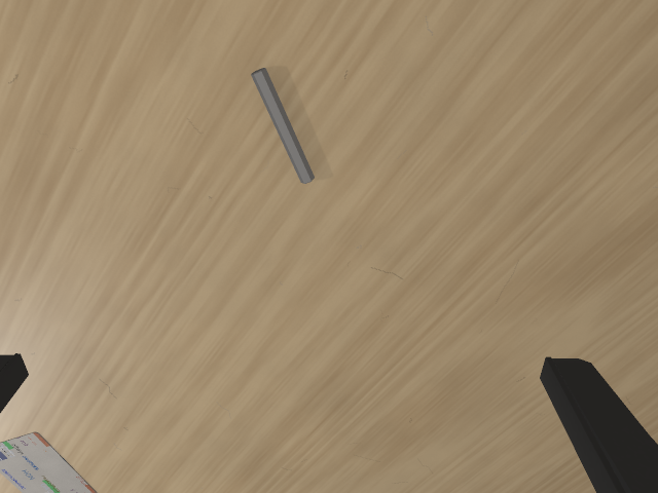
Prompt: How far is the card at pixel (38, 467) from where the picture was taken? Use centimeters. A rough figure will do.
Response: 39 cm

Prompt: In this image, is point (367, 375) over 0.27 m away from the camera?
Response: yes

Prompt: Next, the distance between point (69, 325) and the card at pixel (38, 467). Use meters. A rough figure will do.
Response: 0.15 m

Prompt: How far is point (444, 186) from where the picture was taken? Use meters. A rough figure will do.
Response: 0.28 m

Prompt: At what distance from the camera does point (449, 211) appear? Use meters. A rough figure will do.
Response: 0.29 m

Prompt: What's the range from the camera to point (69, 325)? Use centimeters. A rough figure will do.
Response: 32 cm

